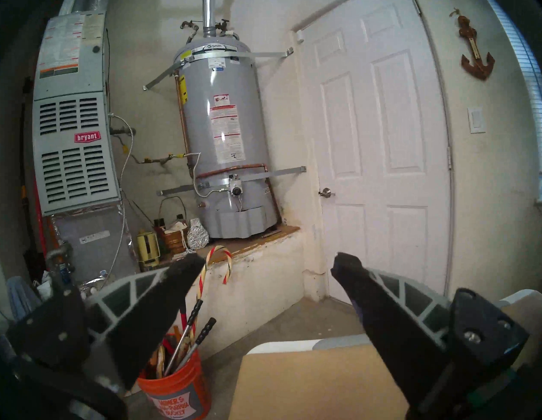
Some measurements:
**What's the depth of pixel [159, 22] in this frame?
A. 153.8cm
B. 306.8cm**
A

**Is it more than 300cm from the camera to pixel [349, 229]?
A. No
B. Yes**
A

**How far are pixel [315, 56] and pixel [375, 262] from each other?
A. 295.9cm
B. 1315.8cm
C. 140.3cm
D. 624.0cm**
C

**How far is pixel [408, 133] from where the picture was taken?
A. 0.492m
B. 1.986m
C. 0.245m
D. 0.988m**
D

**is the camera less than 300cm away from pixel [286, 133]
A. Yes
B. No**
A

